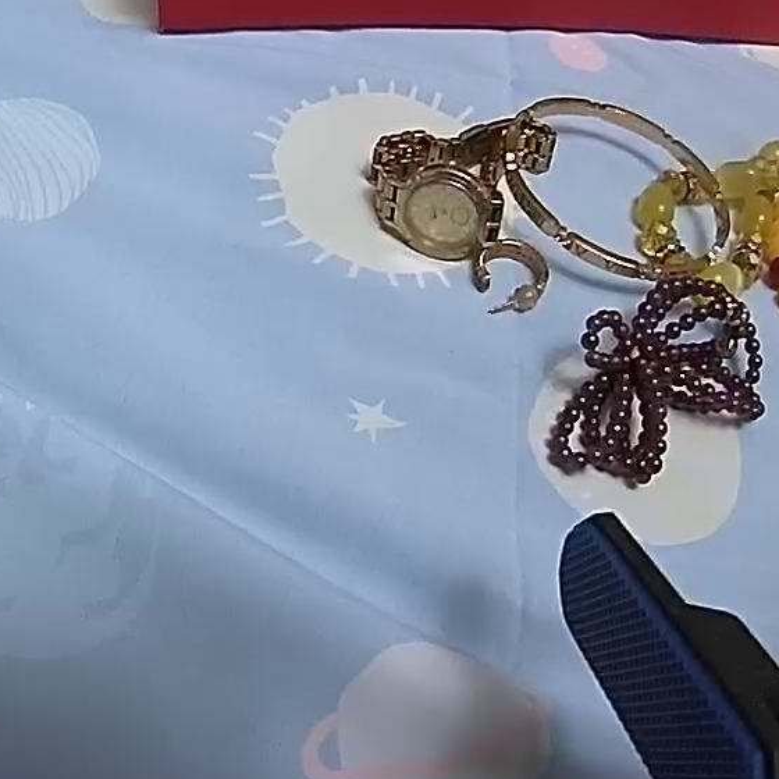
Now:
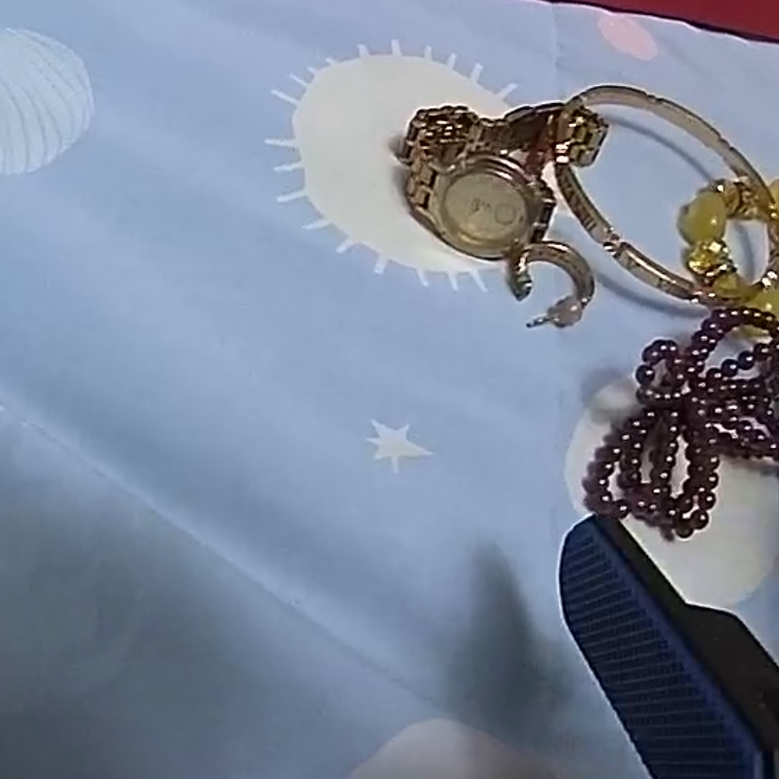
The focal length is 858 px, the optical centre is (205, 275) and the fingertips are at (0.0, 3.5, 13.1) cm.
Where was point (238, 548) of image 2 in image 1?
[237, 510]
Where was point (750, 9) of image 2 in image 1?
[699, 14]
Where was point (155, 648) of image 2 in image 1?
[166, 598]
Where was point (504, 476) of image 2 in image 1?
[471, 439]
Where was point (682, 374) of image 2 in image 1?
[629, 340]
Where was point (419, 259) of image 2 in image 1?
[388, 264]
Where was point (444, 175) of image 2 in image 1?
[404, 190]
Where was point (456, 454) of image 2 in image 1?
[428, 423]
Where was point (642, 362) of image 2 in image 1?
[587, 330]
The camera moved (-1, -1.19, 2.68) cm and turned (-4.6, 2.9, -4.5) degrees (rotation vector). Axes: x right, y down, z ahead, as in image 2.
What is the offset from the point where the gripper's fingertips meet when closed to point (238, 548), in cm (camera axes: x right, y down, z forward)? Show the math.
Same point in image 1: (237, 510)
Lens distortion: small
With the camera's turn undone = (237, 510) rotated by (4.6, -2.9, 4.5) degrees = (178, 437)
Shift in y = 437 − 548 = -111 px
Pixels from centre = 437 − 275 = 162 px
Depth = (focal length × move down − pixels from centre × move ahead) / shift = (858 × (-1.19) − 162 × 2.68) / (-111) = (-1021.02 − 434.16) / (-111) = -1455.18 / (-111) = 13.1 cm
Right of the camera = (x − centre x) × depth / focal length = (238 − 205) × 13.1 / 858 = 0.5 cm
Down from the camera = (y − centre y) × depth / focal length = (548 − 275) × 13.1 / 858 = 4.2 cm
From the fingertips = (right, down, depth) − fingertips = (0.5, 4.2, 13.1) − (0.0, 3.5, 13.1) = (0.5, 0.7, 0.0) cm
Would the fingertips close on that exact spot? yes
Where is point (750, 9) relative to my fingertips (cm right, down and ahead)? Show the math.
Same point in image 1: (699, 14)
Lens distortion: too large to triangulate
Estimated depth ≈ 21.2 cm
Right of the camera ≈ 16.5 cm
Down from the camera ≈ -8.0 cm
From the fingertips = (right, down, depth) − fingertips = (16.5, -8.0, 21.2) − (0.0, 3.5, 13.1) = (16.5, -11.5, 8.1) cm
Would the fingertips close on that exact spot? no
